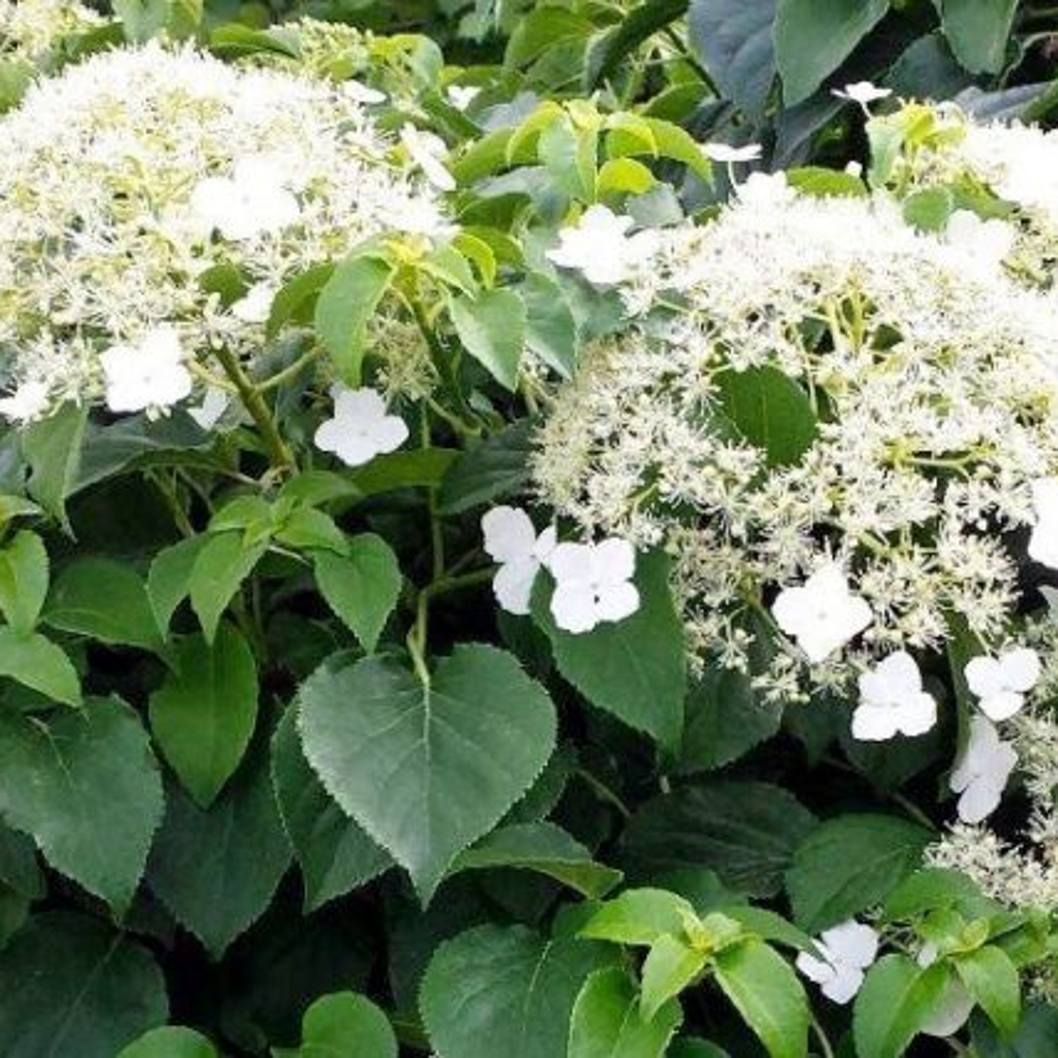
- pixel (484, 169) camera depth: 958 millimetres
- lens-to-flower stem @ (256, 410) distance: 851 millimetres
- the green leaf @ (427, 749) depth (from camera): 793 millimetres
